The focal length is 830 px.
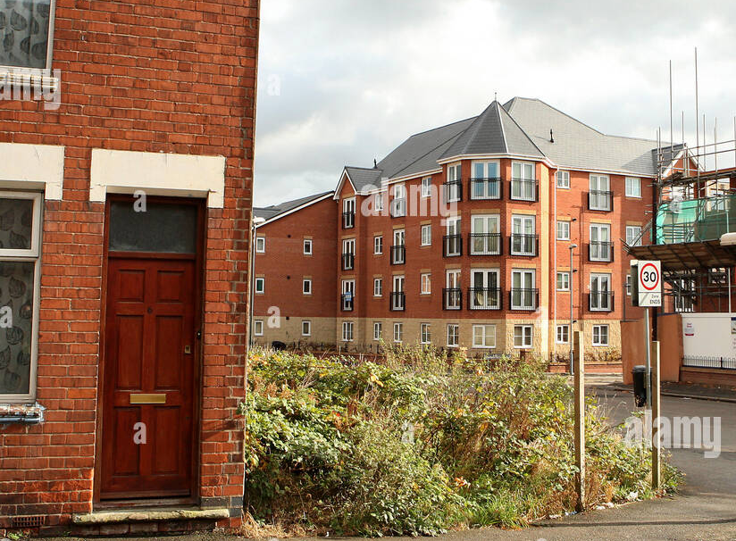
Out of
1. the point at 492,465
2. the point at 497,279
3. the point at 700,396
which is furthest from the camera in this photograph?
the point at 497,279

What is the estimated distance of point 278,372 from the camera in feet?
33.4

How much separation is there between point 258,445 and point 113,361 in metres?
1.57

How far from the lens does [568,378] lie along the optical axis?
10.7m

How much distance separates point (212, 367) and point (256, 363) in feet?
9.37

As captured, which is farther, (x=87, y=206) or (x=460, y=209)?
(x=460, y=209)

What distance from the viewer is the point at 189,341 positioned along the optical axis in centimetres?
791

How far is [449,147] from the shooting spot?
5091 centimetres

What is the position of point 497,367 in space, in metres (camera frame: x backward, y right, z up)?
(-10.91, 1.71, -1.27)

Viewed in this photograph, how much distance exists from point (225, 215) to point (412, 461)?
3.06m

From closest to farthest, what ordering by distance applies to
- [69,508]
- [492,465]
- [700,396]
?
[69,508]
[492,465]
[700,396]

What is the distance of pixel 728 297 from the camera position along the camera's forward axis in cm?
3361

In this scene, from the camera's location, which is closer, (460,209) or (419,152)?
(460,209)

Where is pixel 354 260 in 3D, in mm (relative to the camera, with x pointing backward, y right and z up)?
(-60943, -984, 761)

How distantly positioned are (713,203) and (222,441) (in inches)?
1220

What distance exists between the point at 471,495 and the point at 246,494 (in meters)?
2.37

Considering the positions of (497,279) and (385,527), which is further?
(497,279)

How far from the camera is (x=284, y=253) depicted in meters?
61.9

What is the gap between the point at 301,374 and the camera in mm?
10176

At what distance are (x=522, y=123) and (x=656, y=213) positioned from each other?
16.4 meters

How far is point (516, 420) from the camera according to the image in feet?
32.8

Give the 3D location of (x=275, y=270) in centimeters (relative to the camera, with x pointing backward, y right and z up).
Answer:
(-6150, -673, 5)

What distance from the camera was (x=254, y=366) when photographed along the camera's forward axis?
1045 centimetres
